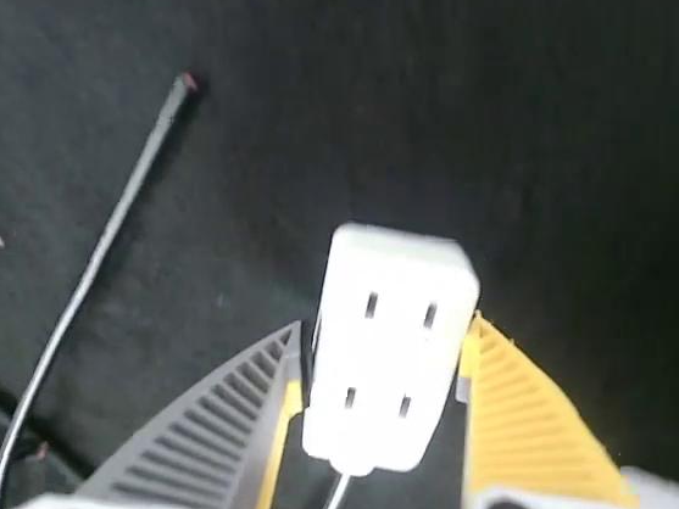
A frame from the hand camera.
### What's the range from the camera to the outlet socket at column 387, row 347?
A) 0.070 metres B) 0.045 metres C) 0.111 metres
C

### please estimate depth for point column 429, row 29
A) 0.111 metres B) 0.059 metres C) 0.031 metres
A

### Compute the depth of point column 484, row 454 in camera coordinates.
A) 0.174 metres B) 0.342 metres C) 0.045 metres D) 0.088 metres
D

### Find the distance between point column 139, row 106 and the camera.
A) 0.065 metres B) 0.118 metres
B

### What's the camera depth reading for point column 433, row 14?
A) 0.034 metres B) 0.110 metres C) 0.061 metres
B

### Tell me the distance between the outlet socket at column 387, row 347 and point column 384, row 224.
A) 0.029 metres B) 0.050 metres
A

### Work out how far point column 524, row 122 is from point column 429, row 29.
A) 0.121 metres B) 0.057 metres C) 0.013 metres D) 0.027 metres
D

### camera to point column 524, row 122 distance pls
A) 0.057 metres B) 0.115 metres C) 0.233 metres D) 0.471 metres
B

